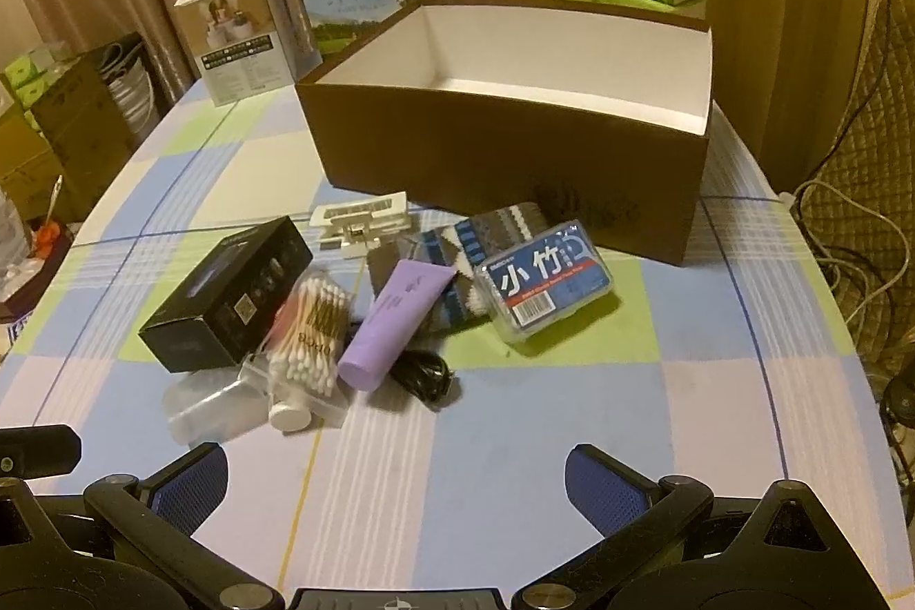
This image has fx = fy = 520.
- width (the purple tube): 3.2 cm
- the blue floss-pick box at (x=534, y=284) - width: 5.5 cm
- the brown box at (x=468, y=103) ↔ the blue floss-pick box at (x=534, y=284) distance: 14.0 cm
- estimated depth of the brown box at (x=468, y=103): 34.6 cm
